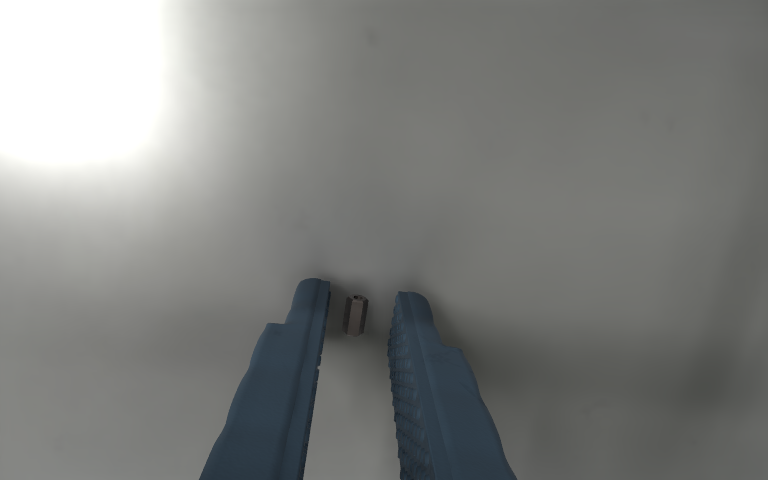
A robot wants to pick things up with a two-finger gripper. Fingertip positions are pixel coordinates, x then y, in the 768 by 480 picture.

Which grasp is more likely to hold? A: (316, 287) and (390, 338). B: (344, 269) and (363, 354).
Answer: B

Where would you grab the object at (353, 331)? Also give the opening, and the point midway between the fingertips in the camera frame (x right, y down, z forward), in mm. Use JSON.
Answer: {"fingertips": [[312, 311], [395, 314]], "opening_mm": 31, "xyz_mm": [-11, 27, 210]}

